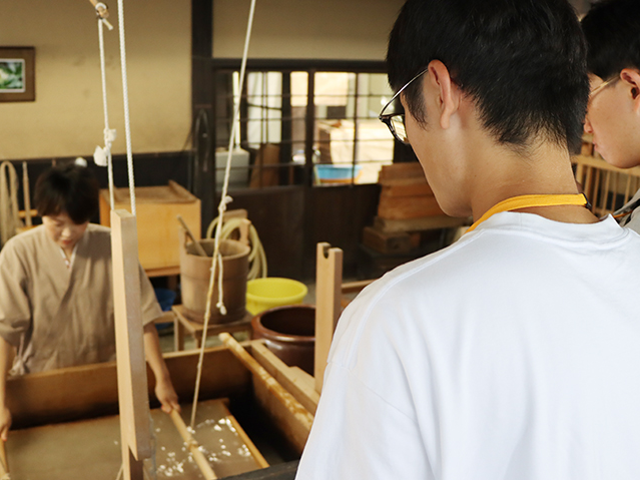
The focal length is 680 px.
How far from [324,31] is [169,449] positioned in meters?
5.28

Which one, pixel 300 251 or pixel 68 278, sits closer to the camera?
pixel 68 278

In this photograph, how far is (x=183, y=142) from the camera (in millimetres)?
6277

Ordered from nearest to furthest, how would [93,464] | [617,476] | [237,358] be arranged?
[617,476]
[93,464]
[237,358]

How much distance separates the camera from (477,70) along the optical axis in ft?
2.61

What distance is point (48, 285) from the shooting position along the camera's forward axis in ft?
8.81

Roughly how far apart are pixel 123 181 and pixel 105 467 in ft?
13.9

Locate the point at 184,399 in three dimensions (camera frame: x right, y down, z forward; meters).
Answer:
(-0.53, 0.62, 2.63)

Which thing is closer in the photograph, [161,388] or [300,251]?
[161,388]

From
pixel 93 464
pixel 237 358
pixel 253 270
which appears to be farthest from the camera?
pixel 253 270

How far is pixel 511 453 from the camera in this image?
745mm

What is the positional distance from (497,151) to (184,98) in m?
5.74

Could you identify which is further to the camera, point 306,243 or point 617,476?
point 306,243

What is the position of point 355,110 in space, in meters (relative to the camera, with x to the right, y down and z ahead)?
(0.37, -1.36, 7.16)

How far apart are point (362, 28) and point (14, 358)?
5241mm

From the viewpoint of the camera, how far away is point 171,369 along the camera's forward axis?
2585 mm

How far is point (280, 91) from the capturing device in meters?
6.74

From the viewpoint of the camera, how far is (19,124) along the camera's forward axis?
5574 mm

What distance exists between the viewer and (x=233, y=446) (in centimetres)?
230

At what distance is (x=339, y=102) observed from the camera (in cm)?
708

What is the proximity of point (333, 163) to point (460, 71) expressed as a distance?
252 inches

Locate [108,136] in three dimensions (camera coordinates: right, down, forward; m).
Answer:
(-0.49, -0.24, 1.56)

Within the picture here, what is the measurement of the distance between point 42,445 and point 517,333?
202 cm
